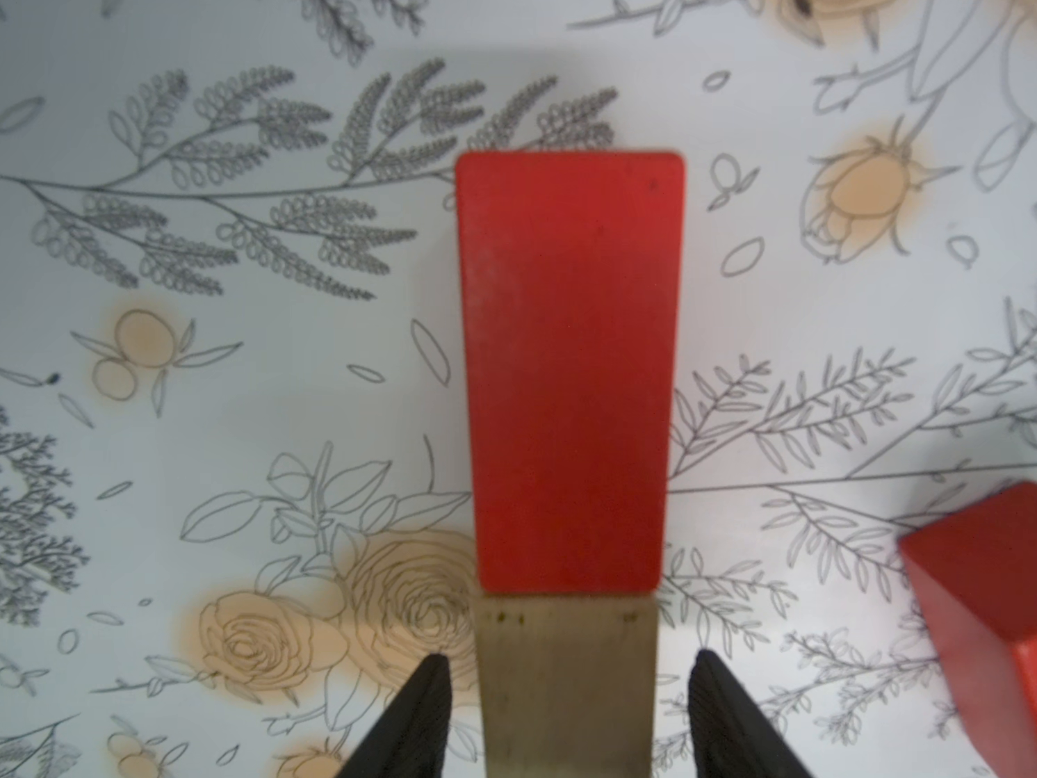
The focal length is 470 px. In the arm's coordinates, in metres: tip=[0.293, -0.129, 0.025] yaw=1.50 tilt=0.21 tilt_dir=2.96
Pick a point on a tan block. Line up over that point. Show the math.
Tan block: at (568, 708)
Going straight down, the gripper lands at: (563, 674)
Offset right in the image ≈ 0.000 m
Offset up in the image ≈ 0.010 m (measured parallel to the ground, though from here the point appears below the landing spot)
Image right, in the arm's axes = (cos(yaw), sin(yaw)) = (cos(1.50), sin(1.50)) = (0.071, 0.997)
Image up, in the arm's axes = (-sin(yaw), cos(yaw)) = (-0.997, 0.071)
Move = offset right × image right + offset up × image up = 0.000 × (0.071, 0.997) + 0.010 × (-0.997, 0.071) = (-0.010, 0.001) m
New position = tip + move = (0.293, -0.129) + (-0.010, 0.001) = (0.283, -0.128) m
Length of the move = √((-0.010)² + 0.001²) = 0.010 m
Lined up before moving (within 0.02 m)? 0.010 < 0.02, so yes
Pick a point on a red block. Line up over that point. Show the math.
Red block: at (571, 371)
Going straight down, the gripper lands at: (563, 674)
Offset right in the image ≈ 0.001 m
Offset up in the image ≈ 0.062 m
Image right, in the arm's axes = (cos(yaw), sin(yaw)) = (cos(1.50), sin(1.50)) = (0.071, 0.997)
Image up, in the arm's axes = (-sin(yaw), cos(yaw)) = (-0.997, 0.071)
Move = offset right × image right + offset up × image up = 0.001 × (0.071, 0.997) + 0.062 × (-0.997, 0.071) = (-0.062, 0.005) m
New position = tip + move = (0.293, -0.129) + (-0.062, 0.005) = (0.231, -0.124) m
Length of the move = √((-0.062)² + 0.005²) = 0.062 m
Lined up before moving (within 0.02 m)? 0.062 ≥ 0.02, so no
